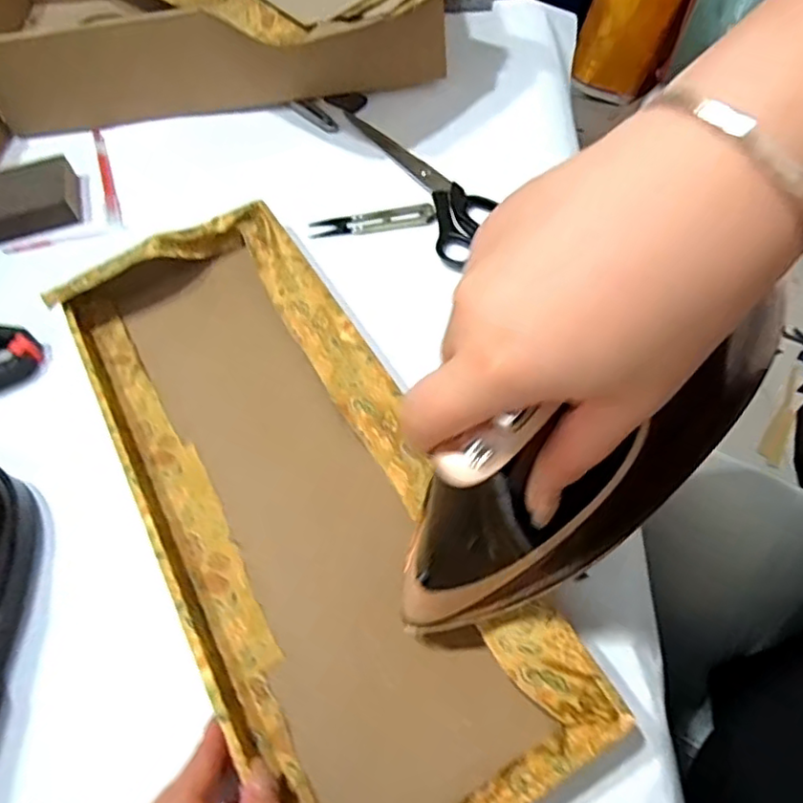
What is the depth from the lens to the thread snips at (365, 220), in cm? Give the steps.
Edge pixels: (310, 233), (435, 212)
Actual span parallel to the image plane ≈ 10.4 cm
Span in the image = √((435 − 310)² + (233 − 212)²) = 127 px
Focal length ≈ 630 px
Depth = focal length × actual span ÷ span in the image = 630 × 10.4 ÷ 127 = 51.6 cm
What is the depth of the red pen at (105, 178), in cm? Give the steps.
Edge pixels: (99, 130), (115, 225)
Actual span parallel to the image plane ≈ 9.0 cm
Span in the image = √((115 − 99)² + (225 − 130)²) = 96 px
Depth = focal length × actual span ÷ span in the image = 630 × 9.0 ÷ 96 = 59.1 cm
